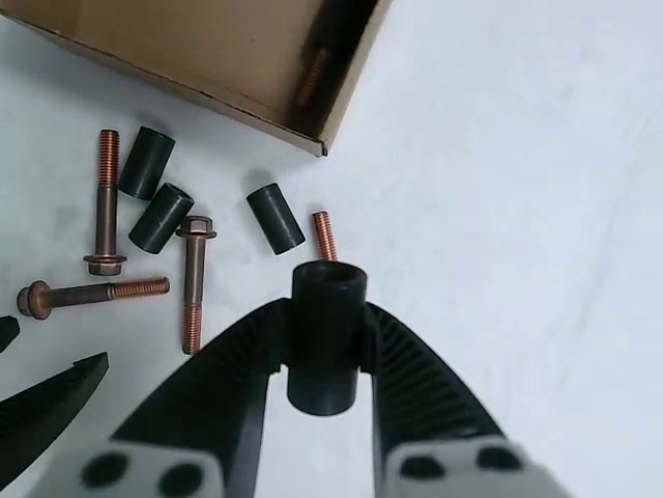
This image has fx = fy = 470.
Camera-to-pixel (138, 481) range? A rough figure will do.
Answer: Relative to the camera, pixel (138, 481) sits at a depth of 3 in.
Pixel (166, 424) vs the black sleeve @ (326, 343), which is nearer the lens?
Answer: Between pixel (166, 424) and the black sleeve @ (326, 343), the one that comes first in depth is pixel (166, 424).
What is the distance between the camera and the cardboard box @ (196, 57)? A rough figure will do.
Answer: The camera's distance to the cardboard box @ (196, 57) comes out to 9 in.
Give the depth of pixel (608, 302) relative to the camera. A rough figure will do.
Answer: The camera depth at pixel (608, 302) is 10 in.
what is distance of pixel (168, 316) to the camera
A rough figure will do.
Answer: Pixel (168, 316) is at a depth of 10 in.
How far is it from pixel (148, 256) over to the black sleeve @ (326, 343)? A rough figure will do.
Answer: The distance of pixel (148, 256) from the black sleeve @ (326, 343) is about 6 in.
